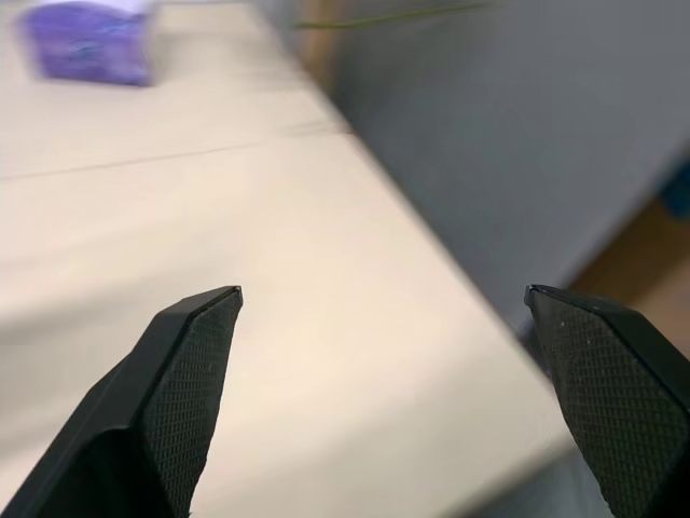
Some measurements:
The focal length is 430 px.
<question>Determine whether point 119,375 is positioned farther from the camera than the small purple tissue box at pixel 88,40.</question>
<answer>Nope.</answer>
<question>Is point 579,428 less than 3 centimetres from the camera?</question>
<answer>Nope.</answer>
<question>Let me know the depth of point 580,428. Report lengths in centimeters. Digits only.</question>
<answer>8.1</answer>
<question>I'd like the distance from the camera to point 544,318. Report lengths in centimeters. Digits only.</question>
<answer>9.7</answer>
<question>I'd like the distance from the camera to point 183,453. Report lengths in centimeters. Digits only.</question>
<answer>7.0</answer>
